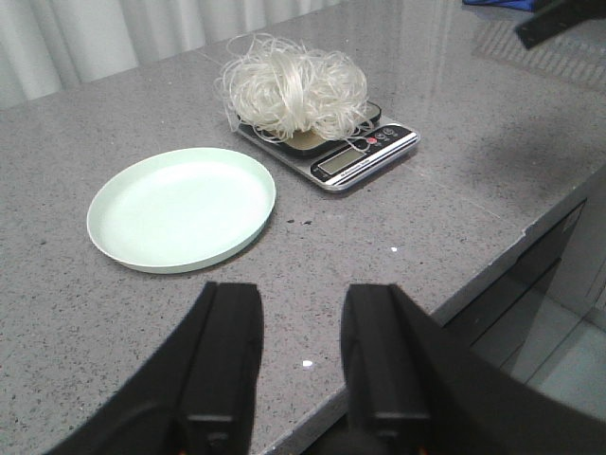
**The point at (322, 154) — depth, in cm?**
50.7 cm

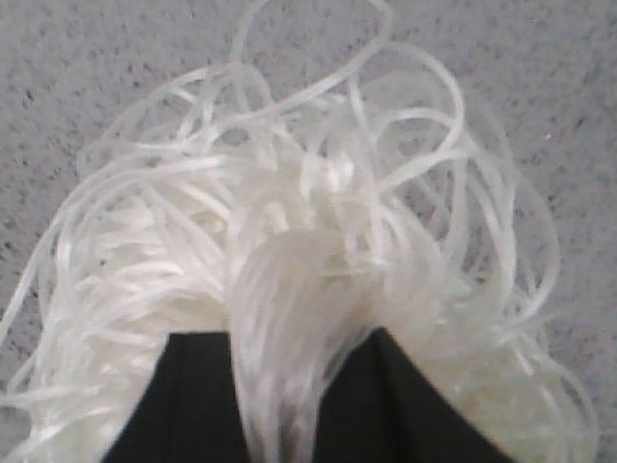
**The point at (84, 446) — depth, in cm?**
15.4 cm

